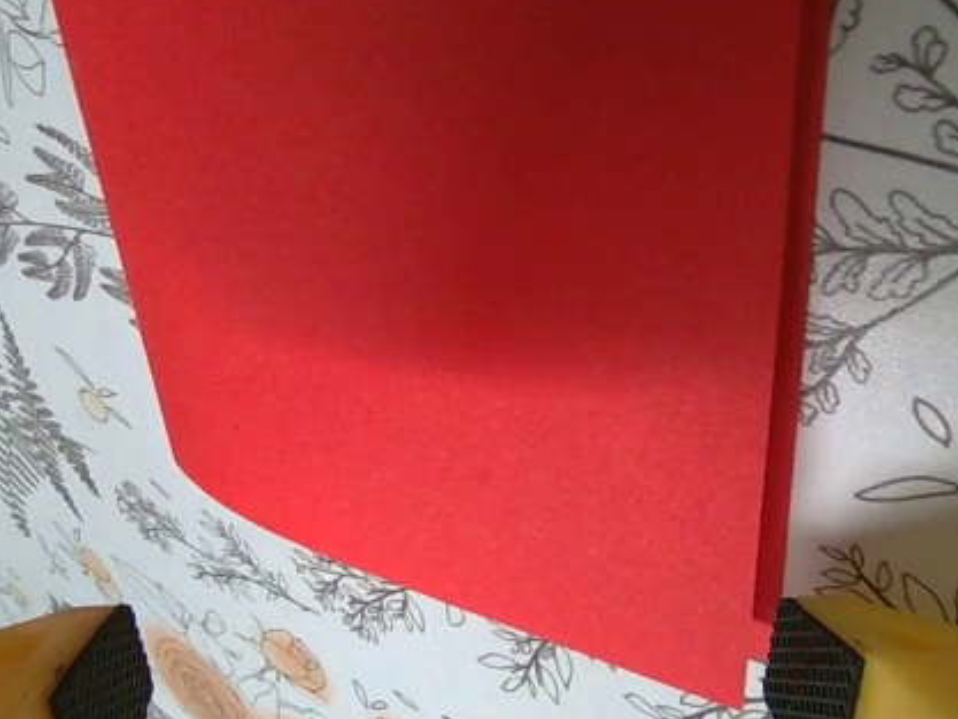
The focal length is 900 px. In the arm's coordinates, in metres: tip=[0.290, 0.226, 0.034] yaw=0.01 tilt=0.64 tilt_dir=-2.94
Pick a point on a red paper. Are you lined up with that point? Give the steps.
Red paper: pixel (444, 37)
Spot straight below the gripper: (572, 507)
Gap right in the picture ≈ -0.017 m
Gap up in the picture ≈ 0.055 m
Picture right, in the arm's axes = (cos(yaw), sin(yaw)) = (cos(0.01), sin(0.01)) = (1.000, 0.010)
Picture up, in the arm's axes = (-sin(yaw), cos(yaw)) = (-0.010, 1.000)
Move = gap right * picture right + gap up * picture up = -0.017 * (1.000, 0.010) + 0.055 * (-0.010, 1.000) = (-0.018, 0.055) m
New position = tip + move = (0.290, 0.226) + (-0.018, 0.055) = (0.272, 0.281) m
Length of the move = sqrt((-0.018)^2 + 0.055^2) = 0.058 m
Lined up (within 0.02 m)? 0.058 >= 0.02, so no
